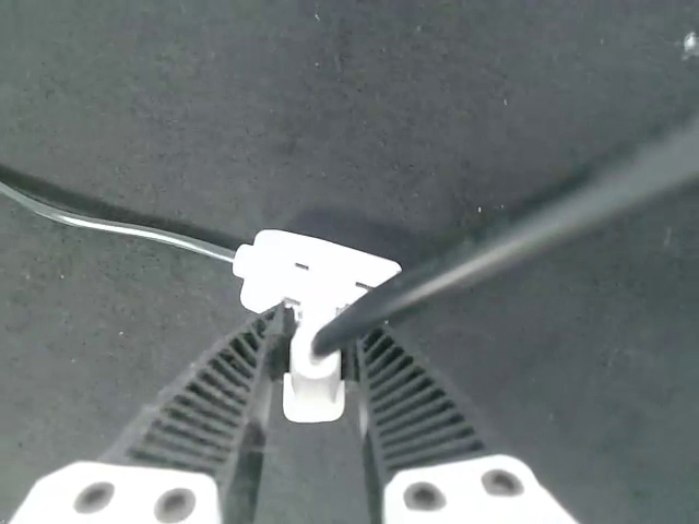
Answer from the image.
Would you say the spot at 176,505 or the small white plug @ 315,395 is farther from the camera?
small white plug @ 315,395
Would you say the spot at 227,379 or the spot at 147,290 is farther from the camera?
spot at 147,290
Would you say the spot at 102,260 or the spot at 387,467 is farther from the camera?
spot at 102,260
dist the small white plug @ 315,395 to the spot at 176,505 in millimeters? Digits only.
46
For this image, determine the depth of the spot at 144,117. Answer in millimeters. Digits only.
181
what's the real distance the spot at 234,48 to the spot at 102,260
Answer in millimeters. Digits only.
92
